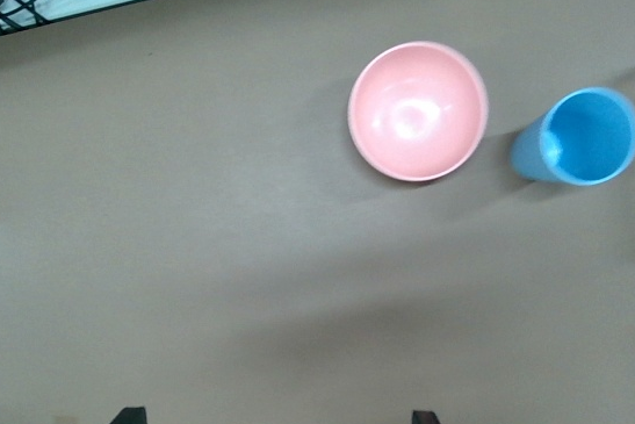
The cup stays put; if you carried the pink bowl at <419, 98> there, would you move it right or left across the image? right
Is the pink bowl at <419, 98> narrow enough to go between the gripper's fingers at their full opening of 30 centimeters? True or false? true
